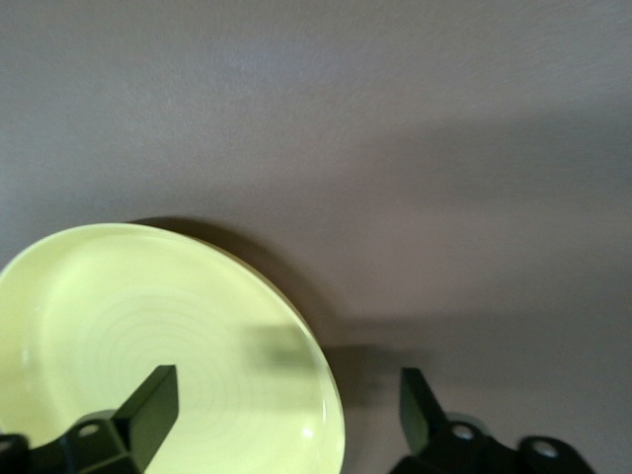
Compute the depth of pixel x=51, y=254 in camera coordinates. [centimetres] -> The distance from the camera to pixel x=51, y=254 is 17.1cm.
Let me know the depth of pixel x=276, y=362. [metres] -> The z-distance from the camera to pixel x=276, y=362 is 0.172m.
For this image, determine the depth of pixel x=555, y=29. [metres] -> Seen from the camera, pixel x=555, y=29 lies at a depth of 0.123m.
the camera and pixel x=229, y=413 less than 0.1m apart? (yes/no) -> No.
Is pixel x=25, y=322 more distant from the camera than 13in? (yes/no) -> No.
